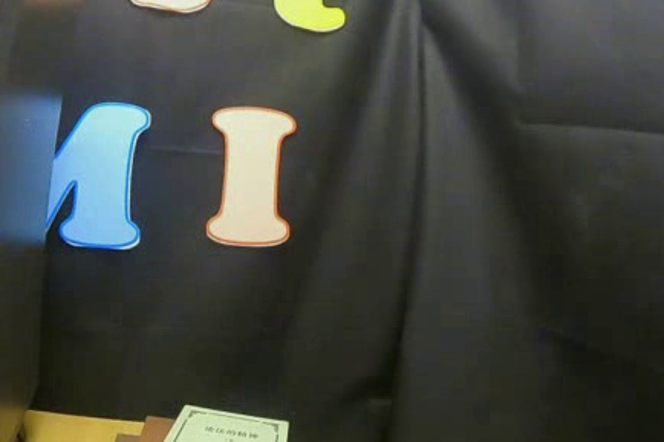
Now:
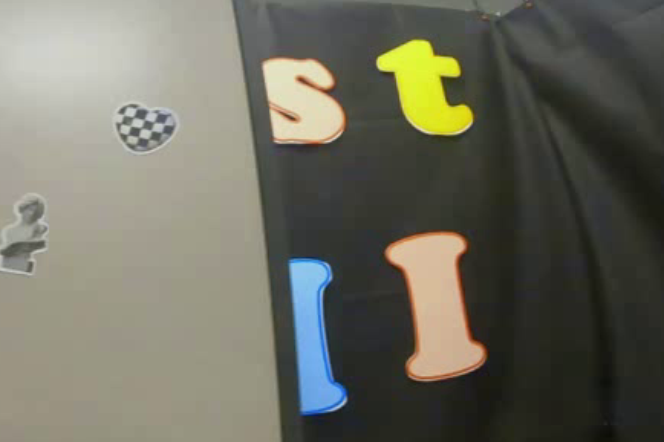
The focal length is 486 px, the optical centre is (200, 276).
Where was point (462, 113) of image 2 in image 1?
[335, 16]
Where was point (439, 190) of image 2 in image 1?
[285, 75]
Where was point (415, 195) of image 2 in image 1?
[259, 73]
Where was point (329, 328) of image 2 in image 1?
[136, 170]
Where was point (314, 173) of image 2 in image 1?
[163, 35]
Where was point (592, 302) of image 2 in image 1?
[415, 213]
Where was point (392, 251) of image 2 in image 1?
[219, 116]
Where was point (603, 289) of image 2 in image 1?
[428, 202]
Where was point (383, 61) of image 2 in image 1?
out of view
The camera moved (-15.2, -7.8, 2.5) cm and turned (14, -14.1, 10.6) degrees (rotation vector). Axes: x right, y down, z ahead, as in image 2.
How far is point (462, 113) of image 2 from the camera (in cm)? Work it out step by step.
In image 1: (335, 16)
Lens distortion: too large to triangulate
Estimated depth ~ 85.1 cm
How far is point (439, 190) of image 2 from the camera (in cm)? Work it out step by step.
In image 1: (285, 75)
Lens distortion: too large to triangulate
Estimated depth ~ 83.8 cm
